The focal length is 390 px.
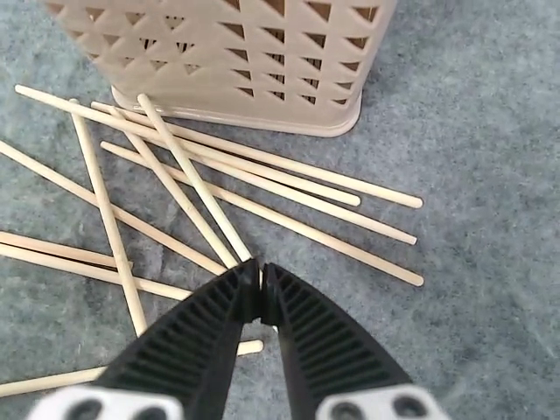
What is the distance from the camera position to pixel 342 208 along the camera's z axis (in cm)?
21.4

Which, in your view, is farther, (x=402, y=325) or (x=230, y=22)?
(x=402, y=325)

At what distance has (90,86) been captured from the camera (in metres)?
0.23

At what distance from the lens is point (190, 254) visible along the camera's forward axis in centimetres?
20.8

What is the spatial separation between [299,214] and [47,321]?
0.459 feet

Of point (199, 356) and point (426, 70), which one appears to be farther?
point (426, 70)

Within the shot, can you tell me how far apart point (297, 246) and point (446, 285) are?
0.265ft

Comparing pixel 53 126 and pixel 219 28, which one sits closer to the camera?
pixel 219 28

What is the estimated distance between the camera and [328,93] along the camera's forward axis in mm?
187

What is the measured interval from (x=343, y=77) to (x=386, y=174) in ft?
0.23

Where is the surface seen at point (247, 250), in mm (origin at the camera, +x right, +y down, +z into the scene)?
(-21, 21, 202)

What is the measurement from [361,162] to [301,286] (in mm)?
122

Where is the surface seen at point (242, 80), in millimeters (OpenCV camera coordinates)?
(-21, -61, 185)

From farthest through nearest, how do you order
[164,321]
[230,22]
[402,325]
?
1. [402,325]
2. [230,22]
3. [164,321]

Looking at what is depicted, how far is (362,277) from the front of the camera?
0.21m

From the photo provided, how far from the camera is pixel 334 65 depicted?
0.17m

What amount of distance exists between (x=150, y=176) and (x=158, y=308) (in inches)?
2.84

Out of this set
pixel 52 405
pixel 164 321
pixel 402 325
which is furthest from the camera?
pixel 402 325

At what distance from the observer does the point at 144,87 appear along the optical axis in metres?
0.20

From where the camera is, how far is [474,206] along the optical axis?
0.22 meters

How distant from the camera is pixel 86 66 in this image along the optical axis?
0.776ft

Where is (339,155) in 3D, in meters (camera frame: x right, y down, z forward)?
(0.029, -0.031, 0.224)

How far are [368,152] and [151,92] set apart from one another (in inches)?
4.81
